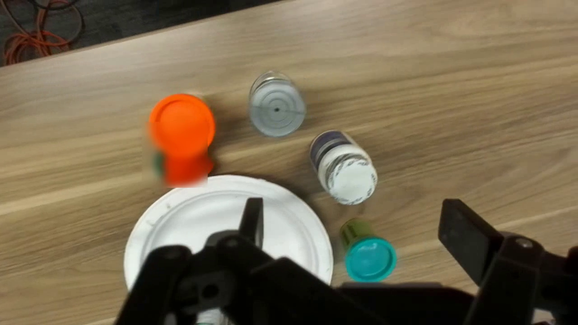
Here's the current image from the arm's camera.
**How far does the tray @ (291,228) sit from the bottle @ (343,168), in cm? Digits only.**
12.9

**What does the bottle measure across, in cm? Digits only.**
4.7

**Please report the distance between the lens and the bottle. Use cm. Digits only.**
25.8

